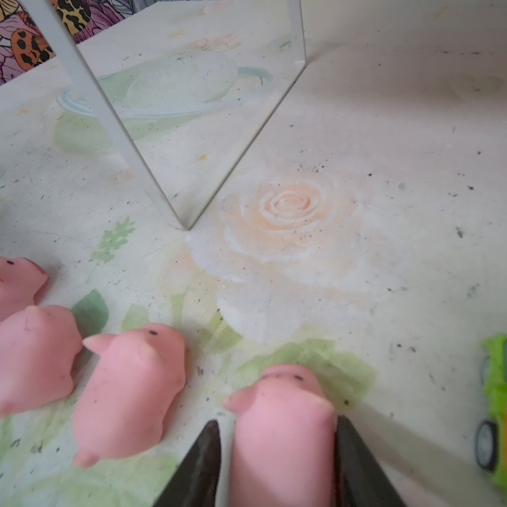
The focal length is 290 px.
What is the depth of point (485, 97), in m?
0.190
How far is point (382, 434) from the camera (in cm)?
9.8
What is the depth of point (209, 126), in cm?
23.7
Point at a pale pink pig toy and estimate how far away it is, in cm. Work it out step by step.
Pixel: (34, 343)
Opposite edges: (11, 315), (43, 405)
Apparent span = √((43 − 11)² + (405 − 315)²) = 96 px
Actual span ≈ 3.9 cm
Distance from the camera = focal length × actual span / apparent span = 290 × 3.9 / 96 = 11.8 cm
